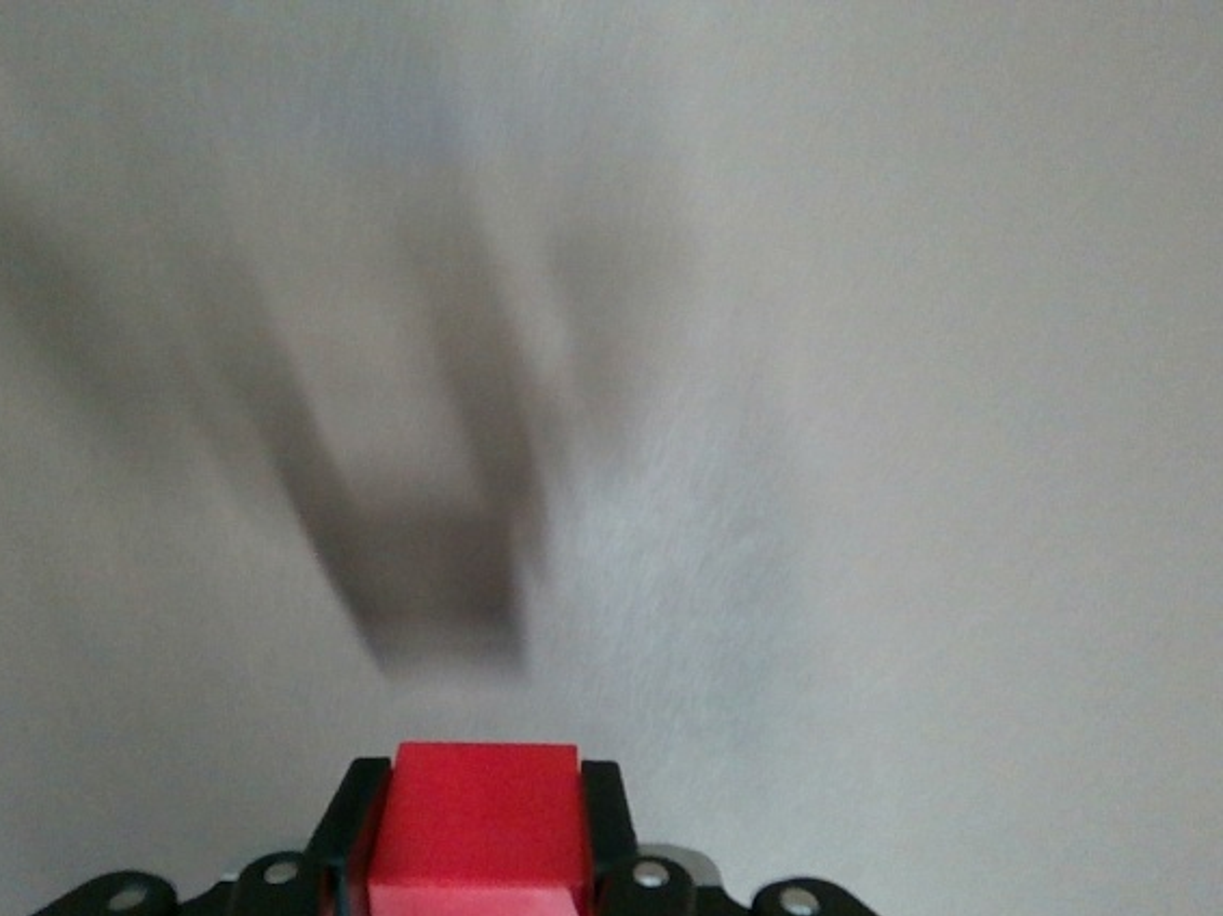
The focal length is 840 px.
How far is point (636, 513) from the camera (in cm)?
18.9
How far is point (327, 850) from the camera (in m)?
0.126
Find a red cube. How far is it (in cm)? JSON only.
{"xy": [474, 876], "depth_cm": 12.3}
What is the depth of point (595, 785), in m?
0.148
